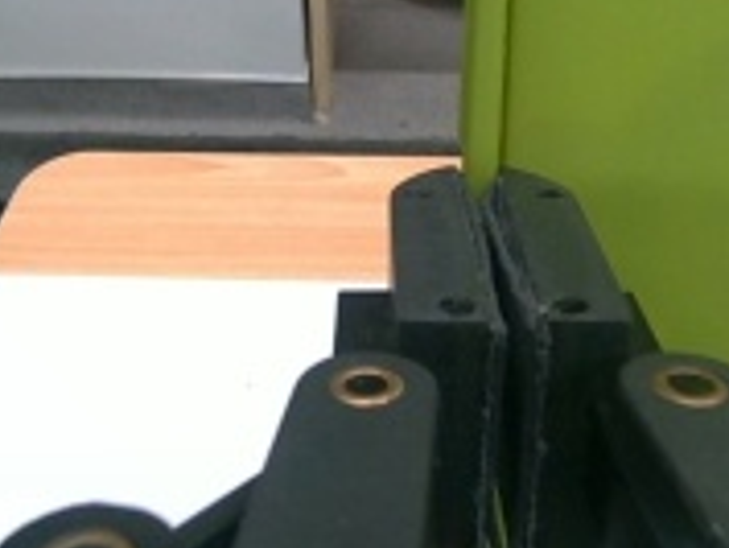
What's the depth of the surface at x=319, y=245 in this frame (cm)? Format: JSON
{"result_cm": 33.0}
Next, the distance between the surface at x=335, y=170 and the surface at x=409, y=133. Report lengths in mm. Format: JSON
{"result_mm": 1069}
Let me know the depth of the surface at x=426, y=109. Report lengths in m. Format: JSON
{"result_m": 1.466}
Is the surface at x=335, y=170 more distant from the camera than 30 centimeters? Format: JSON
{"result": true}
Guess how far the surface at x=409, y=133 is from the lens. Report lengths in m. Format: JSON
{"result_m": 1.414}
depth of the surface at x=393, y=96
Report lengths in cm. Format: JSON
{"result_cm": 149.3}
